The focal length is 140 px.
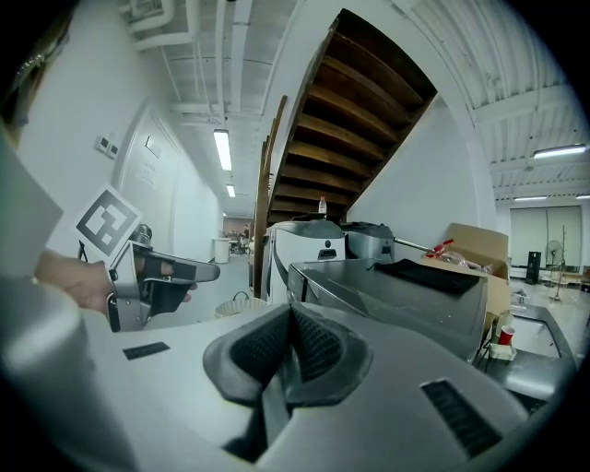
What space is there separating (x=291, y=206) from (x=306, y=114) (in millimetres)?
1151

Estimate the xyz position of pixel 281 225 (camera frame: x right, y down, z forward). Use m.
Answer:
(-0.089, -0.063, 1.021)

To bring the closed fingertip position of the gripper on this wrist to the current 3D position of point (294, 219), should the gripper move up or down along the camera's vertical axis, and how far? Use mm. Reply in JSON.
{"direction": "up", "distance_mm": 157}

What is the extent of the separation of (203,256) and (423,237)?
4104 millimetres

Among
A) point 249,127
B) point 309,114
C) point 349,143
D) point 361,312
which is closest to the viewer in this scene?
point 361,312

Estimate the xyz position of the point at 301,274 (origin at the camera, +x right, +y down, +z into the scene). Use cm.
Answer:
(2.7, 13.2, 44.4)

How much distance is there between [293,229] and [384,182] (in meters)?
1.392

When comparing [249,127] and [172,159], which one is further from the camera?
[249,127]

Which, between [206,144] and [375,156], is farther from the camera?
[206,144]

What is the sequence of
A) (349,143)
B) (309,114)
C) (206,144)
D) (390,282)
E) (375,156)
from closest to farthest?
(390,282)
(309,114)
(349,143)
(375,156)
(206,144)

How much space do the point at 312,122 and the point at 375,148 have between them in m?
0.838

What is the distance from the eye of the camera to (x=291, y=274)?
0.537 meters

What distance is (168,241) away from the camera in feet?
5.152

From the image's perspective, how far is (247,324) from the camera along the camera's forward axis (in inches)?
2.84

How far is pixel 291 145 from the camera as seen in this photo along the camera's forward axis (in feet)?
3.980

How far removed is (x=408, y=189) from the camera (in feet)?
4.031

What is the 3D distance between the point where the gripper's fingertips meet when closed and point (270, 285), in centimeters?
100.8

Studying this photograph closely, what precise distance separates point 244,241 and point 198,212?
1.768m

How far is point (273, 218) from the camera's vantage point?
2.009 meters

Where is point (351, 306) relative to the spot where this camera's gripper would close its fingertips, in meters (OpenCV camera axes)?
(0.112, 0.079, 0.119)

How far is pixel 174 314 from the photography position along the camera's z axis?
1180 mm

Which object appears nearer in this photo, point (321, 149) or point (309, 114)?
point (309, 114)

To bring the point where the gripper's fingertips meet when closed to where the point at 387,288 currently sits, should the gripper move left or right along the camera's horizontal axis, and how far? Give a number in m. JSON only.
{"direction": "right", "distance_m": 0.244}

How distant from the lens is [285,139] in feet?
3.824

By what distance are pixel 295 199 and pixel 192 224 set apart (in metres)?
2.105

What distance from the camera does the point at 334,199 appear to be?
1.942 m

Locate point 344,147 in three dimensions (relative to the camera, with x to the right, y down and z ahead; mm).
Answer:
(544, -925, 1312)
